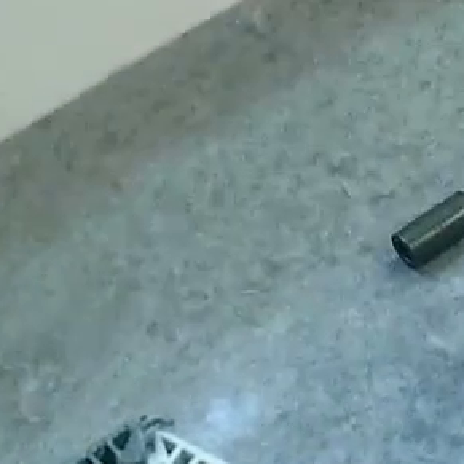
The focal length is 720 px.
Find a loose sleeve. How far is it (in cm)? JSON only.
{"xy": [437, 228], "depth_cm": 29.8}
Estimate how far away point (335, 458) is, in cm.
27.8
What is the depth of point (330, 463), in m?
0.278
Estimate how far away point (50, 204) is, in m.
0.424
